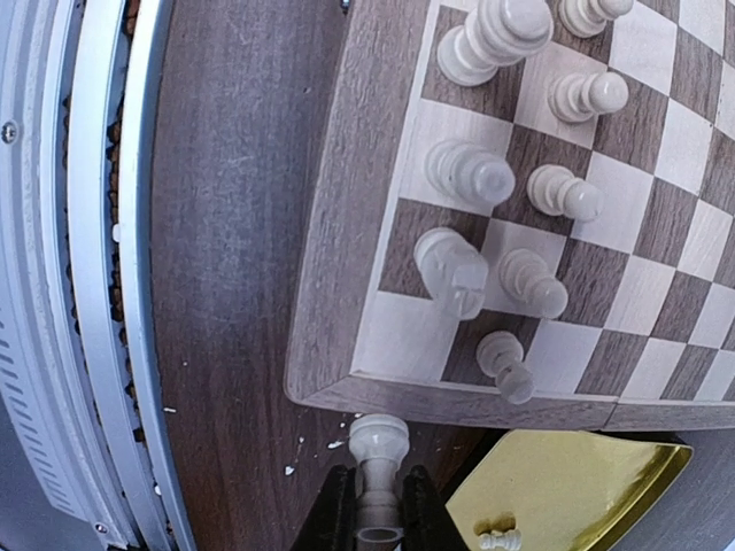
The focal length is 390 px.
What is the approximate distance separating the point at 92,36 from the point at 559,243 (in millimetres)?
198

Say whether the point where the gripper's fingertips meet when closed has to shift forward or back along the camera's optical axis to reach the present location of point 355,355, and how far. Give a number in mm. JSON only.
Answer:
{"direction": "forward", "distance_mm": 40}

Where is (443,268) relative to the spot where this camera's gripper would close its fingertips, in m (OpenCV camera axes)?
(0.015, -0.056, 0.001)

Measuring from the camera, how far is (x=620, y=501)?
0.211m

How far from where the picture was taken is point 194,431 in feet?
0.571

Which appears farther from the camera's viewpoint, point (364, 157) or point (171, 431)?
point (171, 431)

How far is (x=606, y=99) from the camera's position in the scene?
81 millimetres

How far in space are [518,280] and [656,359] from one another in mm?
92

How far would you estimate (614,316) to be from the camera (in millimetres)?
131

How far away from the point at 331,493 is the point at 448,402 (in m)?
0.074

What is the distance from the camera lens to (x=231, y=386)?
16.5cm

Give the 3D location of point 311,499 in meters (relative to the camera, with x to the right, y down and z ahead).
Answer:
(-0.035, 0.128, 0.192)

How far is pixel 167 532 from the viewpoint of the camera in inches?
8.32

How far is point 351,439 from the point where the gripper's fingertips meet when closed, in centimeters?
1.4

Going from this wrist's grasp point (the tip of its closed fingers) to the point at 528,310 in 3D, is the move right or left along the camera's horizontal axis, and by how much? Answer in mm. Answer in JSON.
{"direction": "right", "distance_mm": 52}

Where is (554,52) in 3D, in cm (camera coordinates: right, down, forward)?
(5.7, -6.9, 10.0)

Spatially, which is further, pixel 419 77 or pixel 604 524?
pixel 604 524

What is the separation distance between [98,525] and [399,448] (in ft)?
0.930

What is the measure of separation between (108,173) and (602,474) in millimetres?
315

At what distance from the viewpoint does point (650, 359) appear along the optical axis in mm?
138

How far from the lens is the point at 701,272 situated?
12.5cm

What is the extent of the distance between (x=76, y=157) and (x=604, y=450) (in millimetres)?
311

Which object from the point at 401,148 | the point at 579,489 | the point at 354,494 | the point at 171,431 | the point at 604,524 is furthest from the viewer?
the point at 604,524

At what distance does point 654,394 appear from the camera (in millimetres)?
145

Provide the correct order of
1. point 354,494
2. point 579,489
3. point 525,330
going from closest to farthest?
point 354,494
point 525,330
point 579,489

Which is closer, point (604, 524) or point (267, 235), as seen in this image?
point (267, 235)

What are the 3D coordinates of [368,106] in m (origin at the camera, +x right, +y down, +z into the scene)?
(-0.002, -0.048, 0.106)
